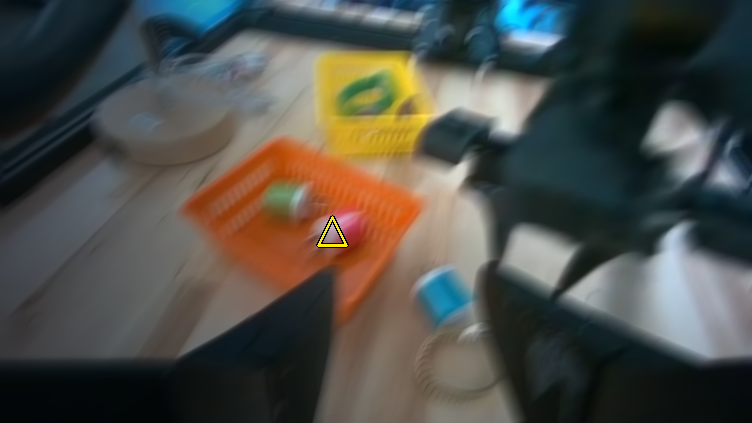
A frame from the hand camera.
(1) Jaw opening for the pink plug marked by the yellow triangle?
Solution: approximately 3.3cm
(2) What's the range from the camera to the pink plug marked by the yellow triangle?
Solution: approximately 30.8cm
